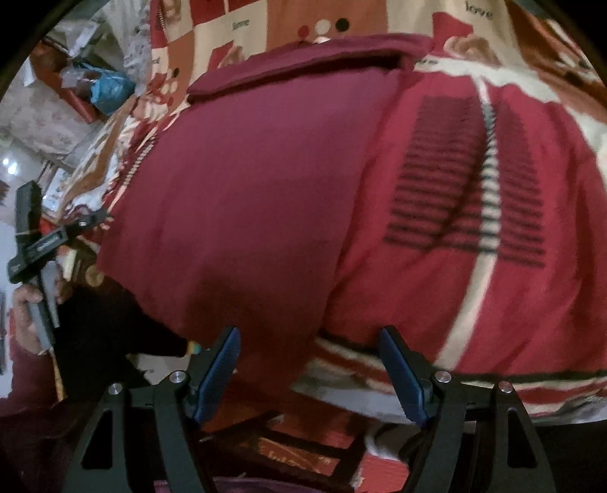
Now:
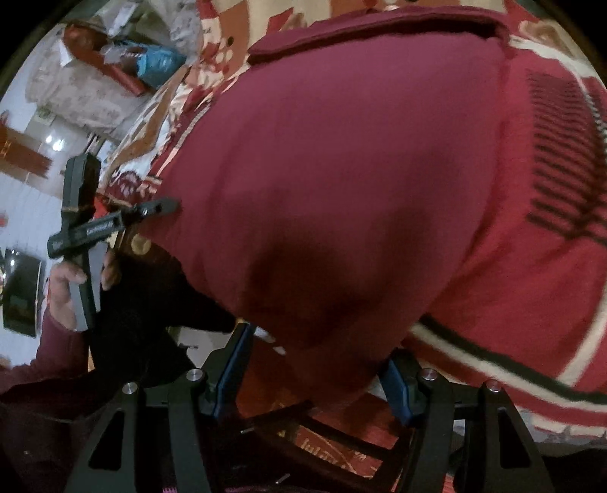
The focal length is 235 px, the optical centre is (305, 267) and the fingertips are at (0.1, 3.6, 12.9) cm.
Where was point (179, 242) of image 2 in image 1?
[129, 275]
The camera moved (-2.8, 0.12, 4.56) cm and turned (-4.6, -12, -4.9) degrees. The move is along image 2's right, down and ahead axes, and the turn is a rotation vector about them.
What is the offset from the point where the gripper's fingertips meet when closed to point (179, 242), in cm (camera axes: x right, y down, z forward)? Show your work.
Same point in image 1: (129, 275)
Lens distortion: too large to triangulate
Estimated depth ≈ 20.5 cm
Right of the camera ≈ -12.3 cm
Down from the camera ≈ -2.5 cm
Offset = (right, down, depth) − fingertips = (-12.3, -2.5, 20.5) − (0.1, 3.6, 12.9) = (-12.4, -6.1, 7.6) cm
Between the fingers? no
